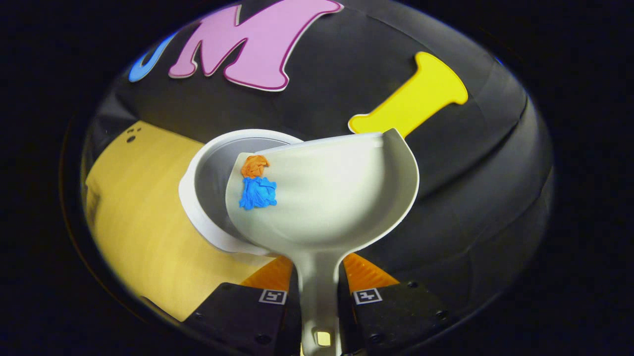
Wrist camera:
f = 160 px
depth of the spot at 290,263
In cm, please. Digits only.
11.3
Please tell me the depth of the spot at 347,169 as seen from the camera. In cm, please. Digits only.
17.2
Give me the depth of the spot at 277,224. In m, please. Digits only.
0.155
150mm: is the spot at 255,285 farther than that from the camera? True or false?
false
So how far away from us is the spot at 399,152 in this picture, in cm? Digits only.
15.7
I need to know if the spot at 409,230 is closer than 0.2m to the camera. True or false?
false
